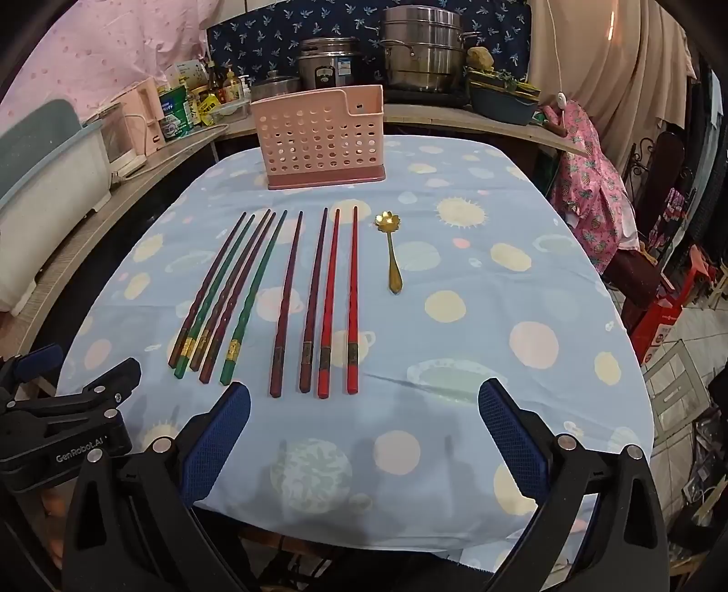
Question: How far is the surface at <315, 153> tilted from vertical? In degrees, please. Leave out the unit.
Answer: 2

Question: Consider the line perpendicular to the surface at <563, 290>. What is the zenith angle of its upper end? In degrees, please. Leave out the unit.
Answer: 0

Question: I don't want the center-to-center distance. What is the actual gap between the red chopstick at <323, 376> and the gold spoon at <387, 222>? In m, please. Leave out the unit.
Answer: 0.043

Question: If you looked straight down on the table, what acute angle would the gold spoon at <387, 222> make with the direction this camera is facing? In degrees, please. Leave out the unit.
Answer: 7

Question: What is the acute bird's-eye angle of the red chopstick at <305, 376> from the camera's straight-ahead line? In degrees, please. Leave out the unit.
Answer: 3

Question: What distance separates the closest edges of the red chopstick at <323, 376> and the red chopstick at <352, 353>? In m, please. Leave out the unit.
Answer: 0.012

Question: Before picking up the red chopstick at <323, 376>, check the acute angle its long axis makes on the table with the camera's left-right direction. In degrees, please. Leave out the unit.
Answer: 89

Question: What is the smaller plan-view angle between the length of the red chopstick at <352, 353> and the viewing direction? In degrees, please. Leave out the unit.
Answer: 3

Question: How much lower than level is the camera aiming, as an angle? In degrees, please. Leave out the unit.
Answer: 48

